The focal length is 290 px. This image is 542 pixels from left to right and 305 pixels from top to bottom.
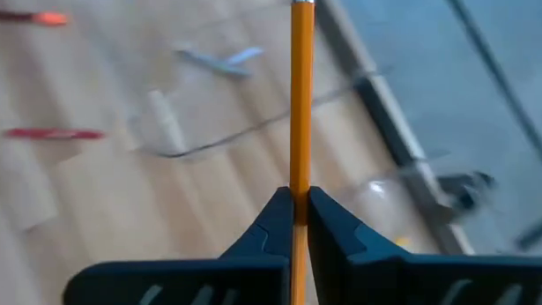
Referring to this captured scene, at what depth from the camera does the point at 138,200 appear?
1.018ft

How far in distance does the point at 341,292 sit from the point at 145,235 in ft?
0.957

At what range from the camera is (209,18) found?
358mm

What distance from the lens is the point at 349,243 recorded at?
0.065 metres

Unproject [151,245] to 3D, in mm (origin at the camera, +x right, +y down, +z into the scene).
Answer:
(-127, 99, 305)

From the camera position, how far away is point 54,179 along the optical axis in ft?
0.981

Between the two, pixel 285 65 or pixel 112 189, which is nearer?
pixel 112 189

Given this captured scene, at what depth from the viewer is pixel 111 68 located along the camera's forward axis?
327 mm

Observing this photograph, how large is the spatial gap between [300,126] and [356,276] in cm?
5.3

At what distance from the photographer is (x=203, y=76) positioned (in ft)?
1.130

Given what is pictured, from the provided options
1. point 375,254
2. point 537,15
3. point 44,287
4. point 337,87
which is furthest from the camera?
point 537,15

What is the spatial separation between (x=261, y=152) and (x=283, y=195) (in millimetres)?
245

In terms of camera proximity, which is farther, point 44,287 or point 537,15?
point 537,15

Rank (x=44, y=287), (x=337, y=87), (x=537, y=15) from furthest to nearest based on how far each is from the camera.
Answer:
(x=537, y=15) > (x=337, y=87) > (x=44, y=287)

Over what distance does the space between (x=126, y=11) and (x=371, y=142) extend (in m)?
0.341

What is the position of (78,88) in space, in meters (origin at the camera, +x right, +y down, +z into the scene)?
(-0.213, -0.071, 0.318)

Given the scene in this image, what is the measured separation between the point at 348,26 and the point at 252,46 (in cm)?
13.9

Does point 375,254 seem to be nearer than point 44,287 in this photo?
Yes

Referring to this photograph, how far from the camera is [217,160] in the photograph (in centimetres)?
33.2

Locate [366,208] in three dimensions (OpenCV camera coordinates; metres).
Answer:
(0.118, 0.069, 0.352)

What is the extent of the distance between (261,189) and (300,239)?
243mm

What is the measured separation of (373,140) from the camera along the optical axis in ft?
1.209

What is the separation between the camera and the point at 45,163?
0.984 ft
